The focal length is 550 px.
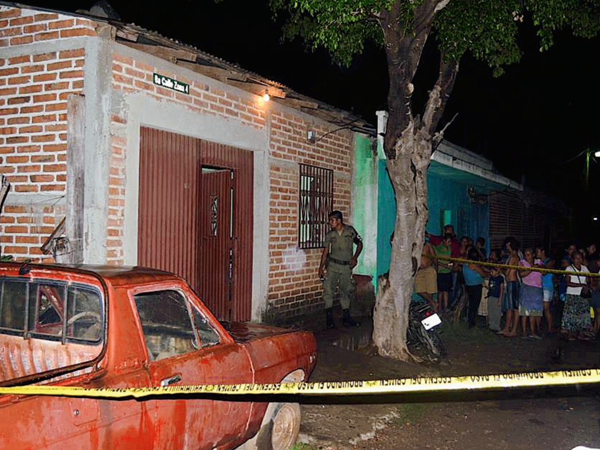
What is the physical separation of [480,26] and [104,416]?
6971 mm

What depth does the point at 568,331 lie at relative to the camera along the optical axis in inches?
396

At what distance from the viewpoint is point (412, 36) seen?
23.7 ft

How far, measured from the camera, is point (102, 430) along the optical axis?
9.77ft

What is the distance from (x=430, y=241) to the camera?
37.0ft

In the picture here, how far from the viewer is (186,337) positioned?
3817mm

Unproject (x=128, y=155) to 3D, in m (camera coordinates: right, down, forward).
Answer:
(-1.94, -0.79, 6.24)

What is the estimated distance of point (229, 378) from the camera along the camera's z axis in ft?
12.8

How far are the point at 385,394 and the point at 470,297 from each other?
510 centimetres

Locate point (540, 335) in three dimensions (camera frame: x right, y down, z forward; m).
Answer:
(4.51, 2.07, 10.26)

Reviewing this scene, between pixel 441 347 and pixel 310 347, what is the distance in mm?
3971

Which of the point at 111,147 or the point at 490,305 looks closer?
the point at 111,147

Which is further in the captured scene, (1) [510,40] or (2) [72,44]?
(1) [510,40]

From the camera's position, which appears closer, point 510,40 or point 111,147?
point 111,147

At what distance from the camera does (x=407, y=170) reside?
759 centimetres

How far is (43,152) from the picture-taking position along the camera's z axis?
237 inches

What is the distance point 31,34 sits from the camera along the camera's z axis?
6170mm

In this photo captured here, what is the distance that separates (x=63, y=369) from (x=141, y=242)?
3.79 m

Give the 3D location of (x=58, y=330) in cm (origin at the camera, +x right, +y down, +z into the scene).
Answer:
(-154, 67, 350)

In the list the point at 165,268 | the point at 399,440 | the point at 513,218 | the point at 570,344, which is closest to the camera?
the point at 399,440

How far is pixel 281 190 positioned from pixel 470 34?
385 cm

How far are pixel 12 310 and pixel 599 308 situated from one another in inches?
385

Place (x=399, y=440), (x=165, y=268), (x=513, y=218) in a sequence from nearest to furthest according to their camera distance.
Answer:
(x=399, y=440)
(x=165, y=268)
(x=513, y=218)
